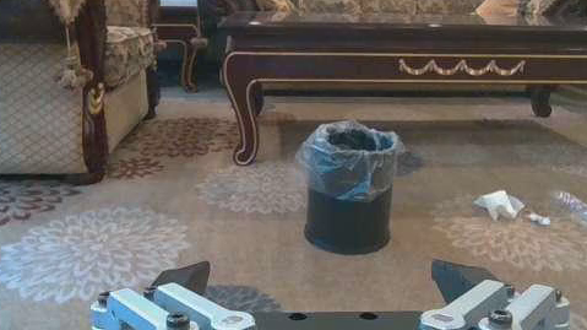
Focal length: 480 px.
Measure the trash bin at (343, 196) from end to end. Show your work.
Actual span: about 34.0 cm
Edge pixels: (335, 252), (354, 122)
Span in the image = sqrt((354 - 335)^2 + (252 - 122)^2) = 131 px
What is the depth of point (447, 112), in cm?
258.3
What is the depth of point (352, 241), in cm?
118.5
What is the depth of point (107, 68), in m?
1.628
